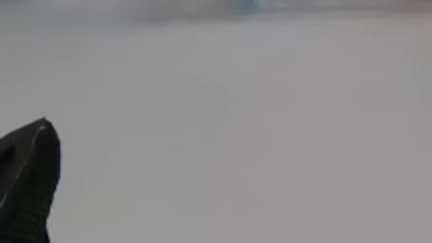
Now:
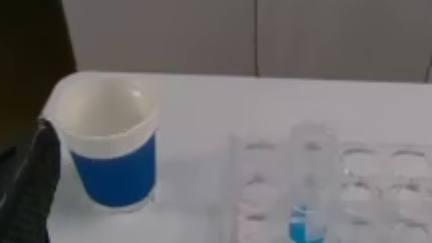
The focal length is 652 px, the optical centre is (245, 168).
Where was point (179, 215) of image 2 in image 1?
out of view
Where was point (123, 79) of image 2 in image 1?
out of view
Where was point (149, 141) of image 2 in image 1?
out of view
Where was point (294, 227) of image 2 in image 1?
out of view
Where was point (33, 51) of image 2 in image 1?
out of view
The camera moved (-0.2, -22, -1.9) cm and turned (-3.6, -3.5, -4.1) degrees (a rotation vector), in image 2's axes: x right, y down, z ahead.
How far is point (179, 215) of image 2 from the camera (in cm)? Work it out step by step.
Match in image 1: out of view, so can't triangulate
Depth ≈ 53.6 cm
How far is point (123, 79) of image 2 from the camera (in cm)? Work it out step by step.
Match in image 1: out of view, so can't triangulate
Depth ≈ 52.1 cm
